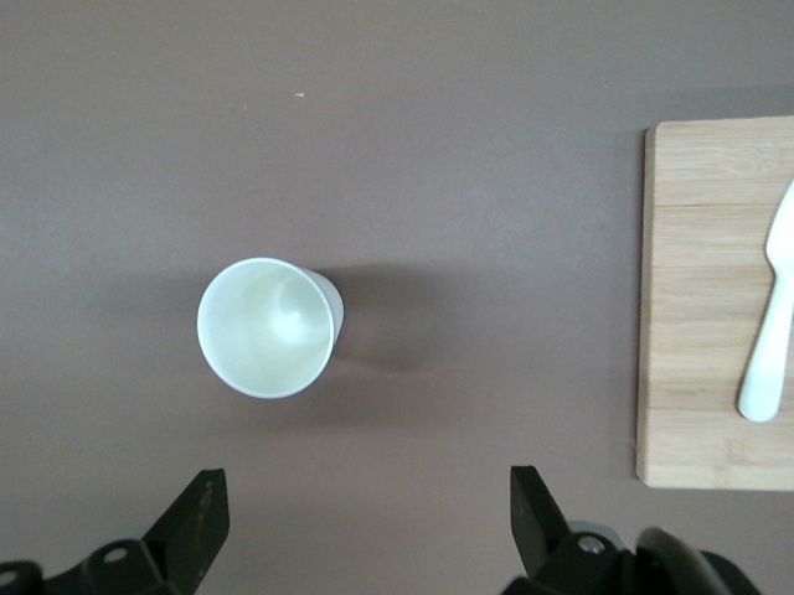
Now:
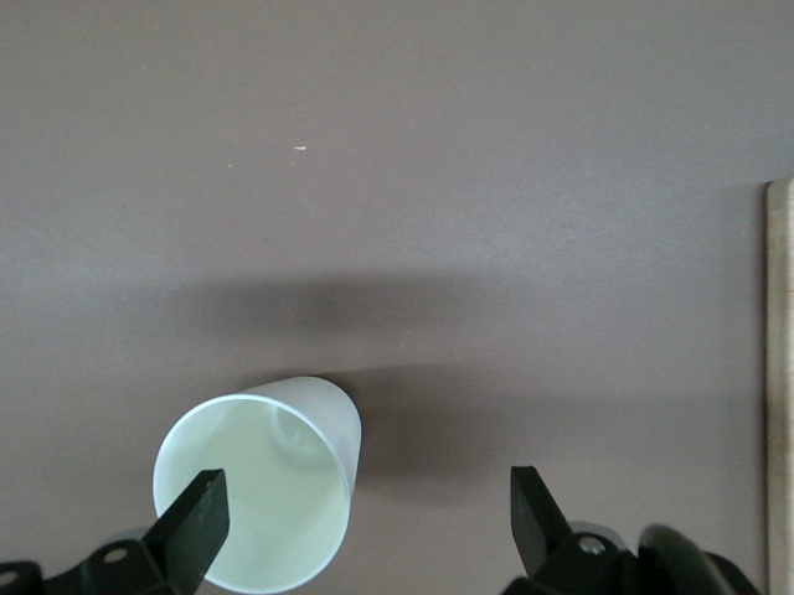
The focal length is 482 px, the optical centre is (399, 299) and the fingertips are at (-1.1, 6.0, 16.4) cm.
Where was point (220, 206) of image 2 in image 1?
[236, 139]
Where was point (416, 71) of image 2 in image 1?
[390, 35]
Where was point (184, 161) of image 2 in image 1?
[208, 103]
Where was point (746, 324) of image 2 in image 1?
[628, 236]
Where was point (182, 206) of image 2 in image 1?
[207, 138]
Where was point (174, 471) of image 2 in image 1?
[211, 319]
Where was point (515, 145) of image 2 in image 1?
[463, 95]
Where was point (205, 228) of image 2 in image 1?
[225, 156]
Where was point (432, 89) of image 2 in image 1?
[402, 50]
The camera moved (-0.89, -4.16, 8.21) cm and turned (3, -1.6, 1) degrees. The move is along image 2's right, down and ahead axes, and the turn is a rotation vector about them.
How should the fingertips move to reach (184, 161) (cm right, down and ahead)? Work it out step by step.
Same point in image 1: (208, 103)
Lens distortion: small
Without the rotation = (208, 103) rotated by (-3, 1.6, -1) degrees = (224, 137)
Shift in x = 224 − 184 = 40 px
Pixels from centre = 224 − 399 = -175 px
Depth = (focal length × move right − pixels from centre × move ahead) / shift = (482 × (-0.89) − (-175) × 8.21) / 40 = (-428.98 − (-1436.75)) / 40 = 1007.77 / 40 = 25.2 cm
Right of the camera ≈ -11.4 cm
Down from the camera ≈ -7.3 cm
From the fingertips = (right, down, depth) − fingertips = (-11.4, -7.3, 25.2) − (-1.1, 6.0, 16.4) = (-10.3, -13.3, 8.8) cm
Between the fingers? no
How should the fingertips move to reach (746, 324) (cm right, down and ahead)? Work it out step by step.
Same point in image 1: (628, 236)
Lens distortion: small
Without the rotation = (628, 236) rotated by (-3, 1.6, -1) degrees = (642, 257)
Shift in x = 642 − 746 = -104 px
Pixels from centre = 642 − 399 = 243 px
Depth = (focal length × move right − pixels from centre × move ahead) / shift = (482 × (-0.89) − 243 × 8.21) / (-104) = (-428.98 − 1995.03) / (-104) = -2424.01 / (-104) = 23.3 cm
Right of the camera ≈ 16.9 cm
Down from the camera ≈ 1.2 cm
From the fingertips = (right, down, depth) − fingertips = (16.9, 1.2, 23.3) − (-1.1, 6.0, 16.4) = (18.0, -4.8, 6.9) cm
Between the fingers? no
